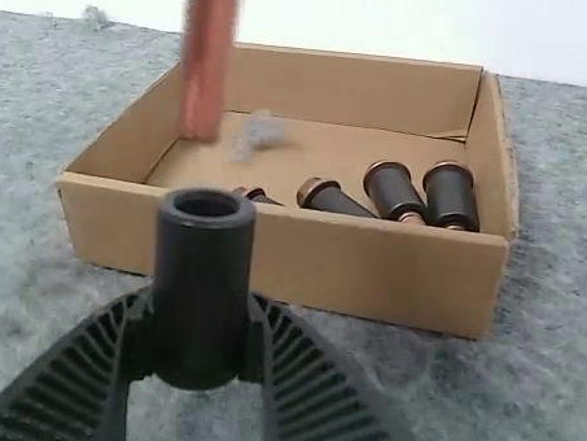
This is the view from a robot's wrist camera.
the sleeve at pixel [204, 288] width (real) - 0.7 inches
the sleeve at pixel [204, 288] length estimate - 1.5 inches
closer to viewer the cardboard box at pixel [325, 261] vs the sleeve at pixel [204, 288] - The sleeve
